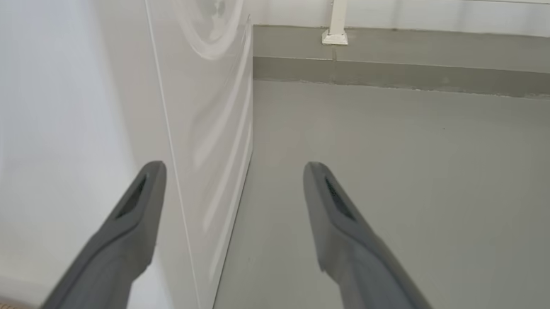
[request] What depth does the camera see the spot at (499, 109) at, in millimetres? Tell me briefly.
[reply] Measured from the camera, the spot at (499, 109) is 974 millimetres away.
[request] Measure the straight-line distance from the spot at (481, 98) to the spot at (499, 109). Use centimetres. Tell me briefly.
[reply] As the crow flies, the spot at (481, 98) to the spot at (499, 109) is 6.0 centimetres.
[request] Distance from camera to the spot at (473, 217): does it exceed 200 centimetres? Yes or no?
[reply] no
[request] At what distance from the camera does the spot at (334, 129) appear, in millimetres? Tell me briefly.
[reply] From the viewpoint of this photo, the spot at (334, 129) is 878 millimetres away.
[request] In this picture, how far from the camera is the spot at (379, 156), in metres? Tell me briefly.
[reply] From the lens, the spot at (379, 156) is about 0.806 metres away.
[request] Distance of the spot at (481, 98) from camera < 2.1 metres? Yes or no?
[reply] yes
